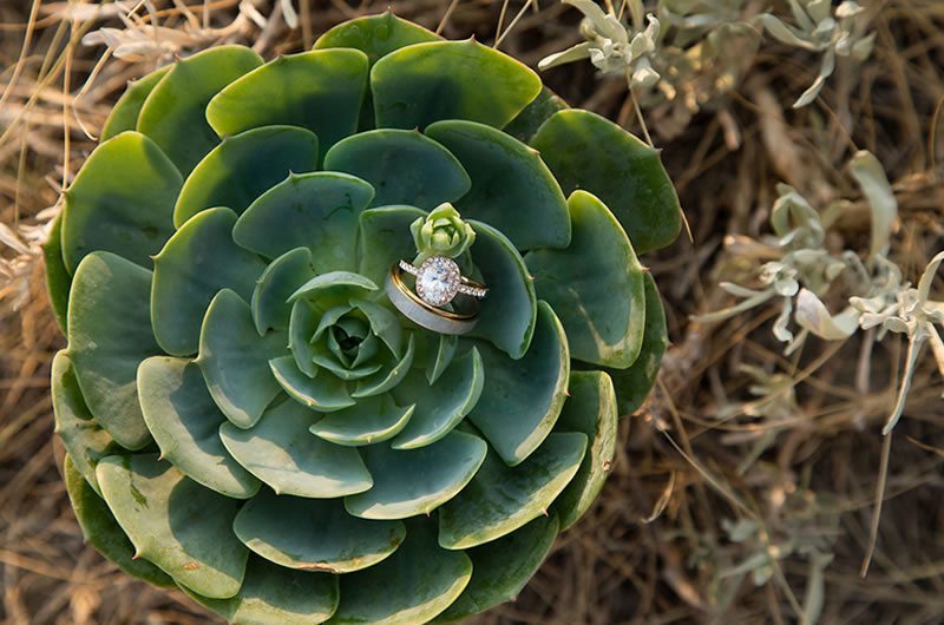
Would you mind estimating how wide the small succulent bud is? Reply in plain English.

It measures about 1.2 centimeters.

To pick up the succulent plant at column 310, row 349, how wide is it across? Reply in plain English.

I'd say 13.6 centimeters.

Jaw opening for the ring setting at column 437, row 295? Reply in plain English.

About 2.0 centimeters across.

